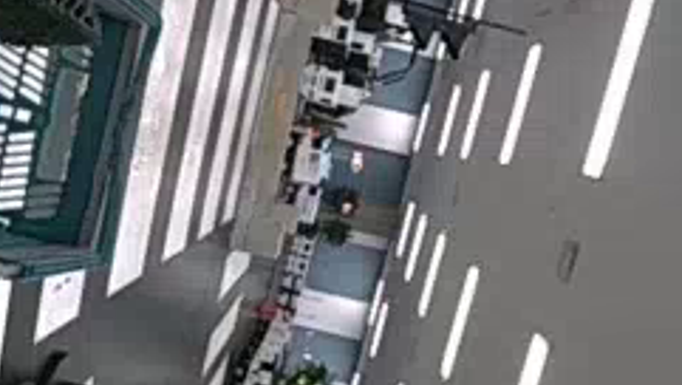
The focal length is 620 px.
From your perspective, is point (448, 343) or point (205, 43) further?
point (448, 343)

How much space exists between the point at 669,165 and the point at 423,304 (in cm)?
609.4

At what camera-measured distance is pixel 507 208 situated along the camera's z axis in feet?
19.999

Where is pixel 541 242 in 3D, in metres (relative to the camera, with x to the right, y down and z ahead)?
(1.587, 0.397, 4.863)

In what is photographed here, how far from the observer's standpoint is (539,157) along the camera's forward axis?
550.3 cm

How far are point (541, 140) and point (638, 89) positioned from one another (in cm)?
172.0

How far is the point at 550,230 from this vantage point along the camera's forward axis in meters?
4.740

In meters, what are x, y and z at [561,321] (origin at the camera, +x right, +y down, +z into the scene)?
(1.462, 0.858, 4.042)

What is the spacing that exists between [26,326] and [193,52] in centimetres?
197.7

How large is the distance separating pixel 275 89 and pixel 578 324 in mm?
4435

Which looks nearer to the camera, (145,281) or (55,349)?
(55,349)

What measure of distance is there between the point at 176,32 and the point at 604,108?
282.7cm

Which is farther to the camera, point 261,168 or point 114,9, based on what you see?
point 261,168

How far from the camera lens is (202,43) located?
3.887m

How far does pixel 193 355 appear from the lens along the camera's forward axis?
6226mm

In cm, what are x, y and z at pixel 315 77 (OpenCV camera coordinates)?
(-38.6, -170.3, 929.7)

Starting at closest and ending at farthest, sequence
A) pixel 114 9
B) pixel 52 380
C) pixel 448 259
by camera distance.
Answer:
pixel 114 9 < pixel 52 380 < pixel 448 259

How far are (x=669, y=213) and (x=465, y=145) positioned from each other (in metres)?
5.835

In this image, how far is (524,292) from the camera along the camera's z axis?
16.179ft

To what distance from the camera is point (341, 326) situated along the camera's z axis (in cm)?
1479.5

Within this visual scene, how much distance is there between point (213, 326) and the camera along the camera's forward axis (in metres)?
7.037

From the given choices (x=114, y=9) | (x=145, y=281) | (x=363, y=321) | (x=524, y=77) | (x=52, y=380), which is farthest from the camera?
(x=363, y=321)

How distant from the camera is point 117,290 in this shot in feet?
11.016
